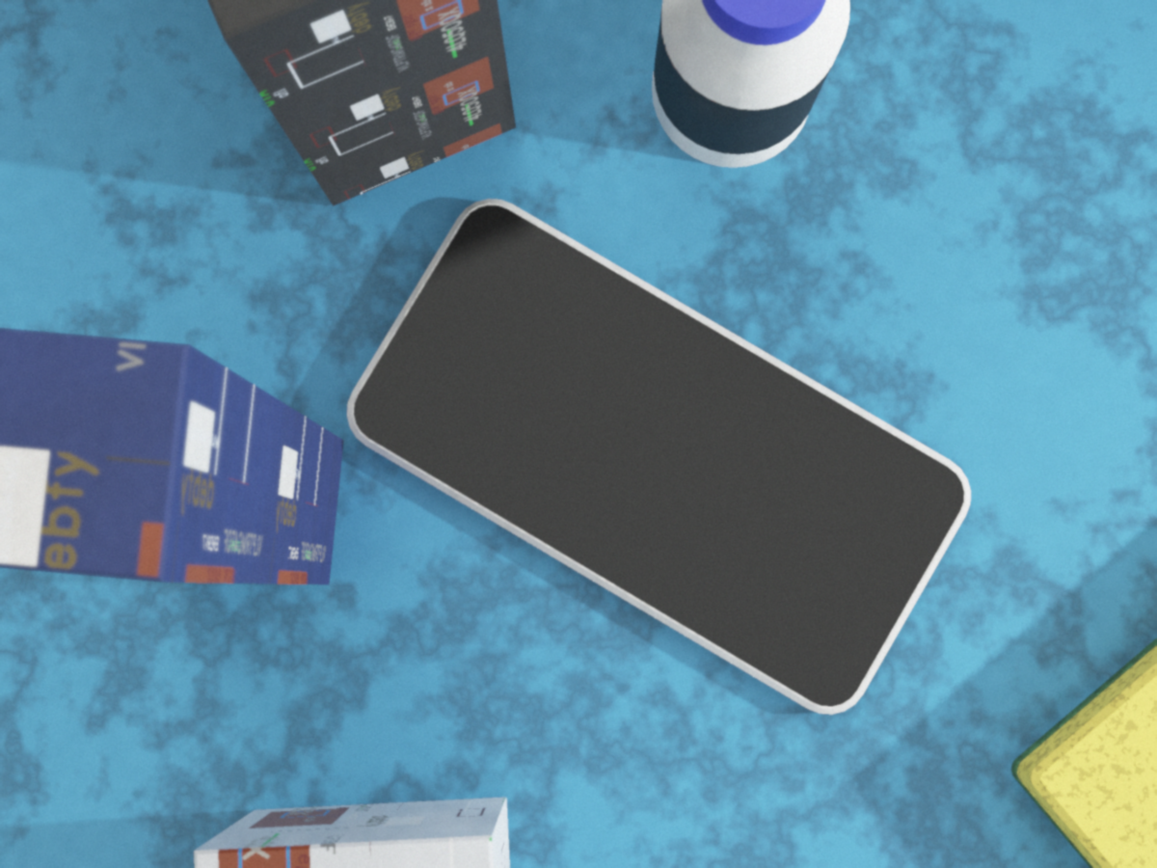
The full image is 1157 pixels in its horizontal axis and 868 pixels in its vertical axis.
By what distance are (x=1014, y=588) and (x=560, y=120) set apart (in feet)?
0.586

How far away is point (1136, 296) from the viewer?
0.492 m

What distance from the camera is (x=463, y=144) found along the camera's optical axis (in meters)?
0.489

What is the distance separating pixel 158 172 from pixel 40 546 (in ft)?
0.734

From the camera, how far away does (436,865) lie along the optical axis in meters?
0.404

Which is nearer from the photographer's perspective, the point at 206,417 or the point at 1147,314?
the point at 206,417

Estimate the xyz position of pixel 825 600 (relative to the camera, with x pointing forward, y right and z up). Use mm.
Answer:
(477, 66, -44)

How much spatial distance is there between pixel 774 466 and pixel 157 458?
8.74 inches

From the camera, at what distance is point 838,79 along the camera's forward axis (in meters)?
0.498

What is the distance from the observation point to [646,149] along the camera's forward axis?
49.6cm

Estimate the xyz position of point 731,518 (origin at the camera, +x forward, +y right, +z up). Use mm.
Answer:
(479, 41, -23)

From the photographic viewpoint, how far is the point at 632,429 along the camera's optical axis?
1.578 ft

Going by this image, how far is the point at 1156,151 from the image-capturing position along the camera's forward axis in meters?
0.495

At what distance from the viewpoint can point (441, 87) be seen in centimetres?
43.1

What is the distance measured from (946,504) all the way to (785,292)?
7.2 cm

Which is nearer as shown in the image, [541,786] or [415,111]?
[415,111]

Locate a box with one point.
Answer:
[157, 467]

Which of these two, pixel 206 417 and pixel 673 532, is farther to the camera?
pixel 673 532
